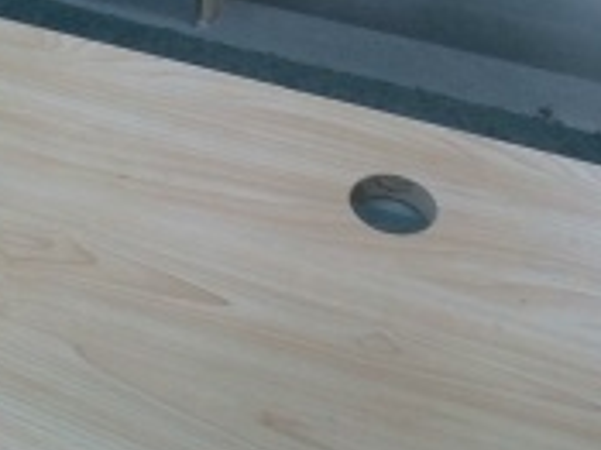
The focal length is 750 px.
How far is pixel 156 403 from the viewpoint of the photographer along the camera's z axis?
32.1 cm

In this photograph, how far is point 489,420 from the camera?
338 mm

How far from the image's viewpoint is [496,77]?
1637 millimetres

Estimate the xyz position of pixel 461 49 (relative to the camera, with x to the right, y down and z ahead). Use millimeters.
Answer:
(362, -398, 1709)

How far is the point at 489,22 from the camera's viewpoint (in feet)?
5.925

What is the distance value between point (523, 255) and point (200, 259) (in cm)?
17.3

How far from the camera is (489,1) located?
188.0cm

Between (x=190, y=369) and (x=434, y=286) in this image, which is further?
(x=434, y=286)

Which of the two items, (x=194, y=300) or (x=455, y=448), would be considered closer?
(x=455, y=448)

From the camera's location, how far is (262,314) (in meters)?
0.363

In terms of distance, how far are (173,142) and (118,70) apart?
0.087m

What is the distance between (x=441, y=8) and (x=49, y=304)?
1648 mm

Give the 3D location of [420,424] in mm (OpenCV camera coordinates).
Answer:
(51, 86, 332)

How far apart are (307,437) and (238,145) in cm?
19.5

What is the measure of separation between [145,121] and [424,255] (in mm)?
188

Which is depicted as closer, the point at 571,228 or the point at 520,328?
the point at 520,328

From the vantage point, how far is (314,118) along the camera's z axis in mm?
480

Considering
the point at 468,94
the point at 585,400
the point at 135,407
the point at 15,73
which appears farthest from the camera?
the point at 468,94

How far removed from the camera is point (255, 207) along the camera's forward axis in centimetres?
41.5

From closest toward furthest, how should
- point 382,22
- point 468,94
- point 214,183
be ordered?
point 214,183 → point 468,94 → point 382,22

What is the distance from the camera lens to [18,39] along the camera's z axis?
507mm

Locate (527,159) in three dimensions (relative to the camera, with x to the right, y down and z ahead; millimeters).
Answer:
(139, -41, 473)

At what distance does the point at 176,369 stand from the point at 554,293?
197 millimetres
